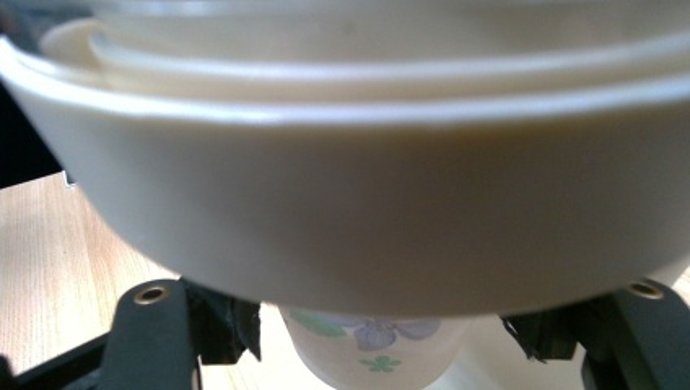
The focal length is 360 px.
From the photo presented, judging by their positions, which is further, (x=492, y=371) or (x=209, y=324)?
(x=492, y=371)

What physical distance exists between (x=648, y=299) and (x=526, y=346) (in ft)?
0.087

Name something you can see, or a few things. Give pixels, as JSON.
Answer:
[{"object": "flower-printed paper cup", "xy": [370, 345]}]

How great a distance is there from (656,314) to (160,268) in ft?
0.909

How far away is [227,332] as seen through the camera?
2.90 inches

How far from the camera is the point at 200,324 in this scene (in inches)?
2.91

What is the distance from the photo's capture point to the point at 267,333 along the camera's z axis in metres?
0.214

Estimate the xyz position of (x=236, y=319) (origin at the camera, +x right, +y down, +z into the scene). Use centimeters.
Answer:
(-2.2, 2.6, 7.4)

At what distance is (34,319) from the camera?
0.229 m

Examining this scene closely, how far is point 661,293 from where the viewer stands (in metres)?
0.066

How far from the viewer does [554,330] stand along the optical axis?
0.075 meters

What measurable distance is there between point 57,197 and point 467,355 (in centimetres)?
38.5

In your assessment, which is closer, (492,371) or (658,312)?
(658,312)

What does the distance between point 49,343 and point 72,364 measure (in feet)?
0.688

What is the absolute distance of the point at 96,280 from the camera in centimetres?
25.4

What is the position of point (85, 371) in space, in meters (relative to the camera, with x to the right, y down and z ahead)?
(-0.047, 0.032, 0.064)

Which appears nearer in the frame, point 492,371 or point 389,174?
point 389,174

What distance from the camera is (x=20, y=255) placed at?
277mm
